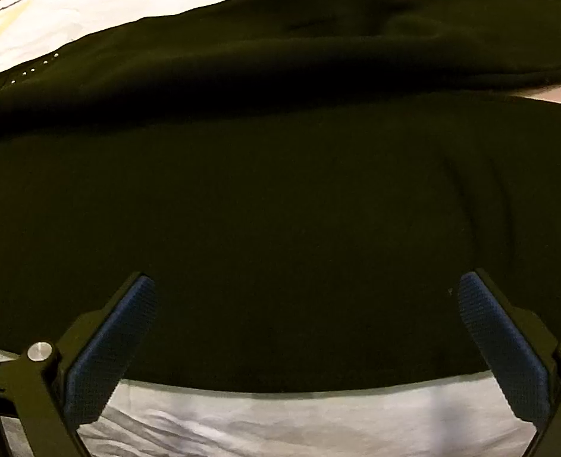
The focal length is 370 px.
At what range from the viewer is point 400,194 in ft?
0.556

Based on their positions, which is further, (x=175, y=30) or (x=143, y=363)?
(x=175, y=30)

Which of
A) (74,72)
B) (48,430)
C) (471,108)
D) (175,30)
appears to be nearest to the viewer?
(48,430)

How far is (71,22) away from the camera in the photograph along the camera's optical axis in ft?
1.328

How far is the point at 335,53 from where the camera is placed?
0.654 feet

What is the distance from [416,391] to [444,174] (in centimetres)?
10.6

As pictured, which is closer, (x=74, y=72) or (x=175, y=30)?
(x=74, y=72)

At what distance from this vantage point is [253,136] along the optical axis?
0.665 feet

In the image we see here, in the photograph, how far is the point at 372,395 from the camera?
13.2 centimetres

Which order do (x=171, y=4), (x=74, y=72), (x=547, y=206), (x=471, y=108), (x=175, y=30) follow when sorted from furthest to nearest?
(x=171, y=4) > (x=175, y=30) > (x=74, y=72) > (x=471, y=108) > (x=547, y=206)

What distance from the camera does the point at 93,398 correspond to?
0.245 ft

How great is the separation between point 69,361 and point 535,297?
17.1cm

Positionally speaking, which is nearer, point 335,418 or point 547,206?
point 335,418

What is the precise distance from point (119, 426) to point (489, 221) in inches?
7.79

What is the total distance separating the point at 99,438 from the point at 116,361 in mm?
95

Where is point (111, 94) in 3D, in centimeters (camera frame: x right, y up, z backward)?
(-11.9, 8.8, -22.3)

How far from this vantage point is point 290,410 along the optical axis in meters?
0.135

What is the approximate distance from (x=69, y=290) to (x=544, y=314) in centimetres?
23.0

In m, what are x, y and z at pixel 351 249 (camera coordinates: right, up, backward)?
(0.031, -0.010, -0.161)

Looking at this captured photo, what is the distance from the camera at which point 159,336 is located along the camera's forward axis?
0.155 metres

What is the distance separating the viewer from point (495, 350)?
83 mm

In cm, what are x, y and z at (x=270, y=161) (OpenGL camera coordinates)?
(-0.5, 3.6, -19.2)

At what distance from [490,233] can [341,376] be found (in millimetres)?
93
